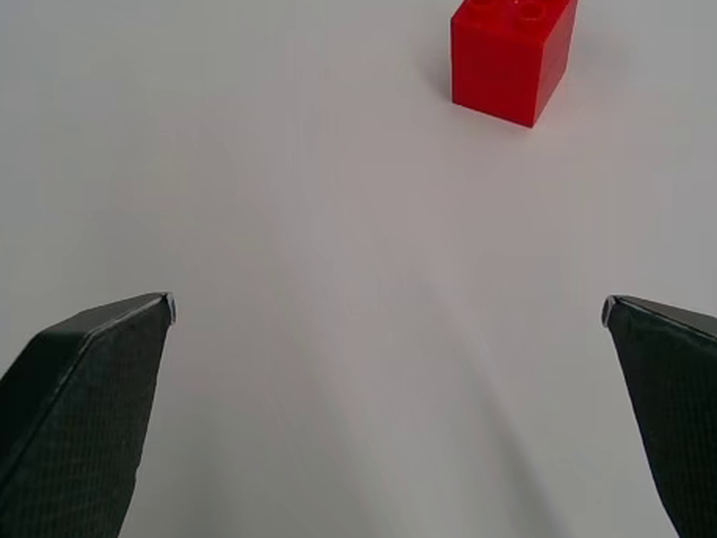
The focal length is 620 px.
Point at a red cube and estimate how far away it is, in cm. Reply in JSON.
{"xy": [512, 27], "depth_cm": 19.0}
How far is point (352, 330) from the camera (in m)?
0.175
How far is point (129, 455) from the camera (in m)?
0.084
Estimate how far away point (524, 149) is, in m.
0.203
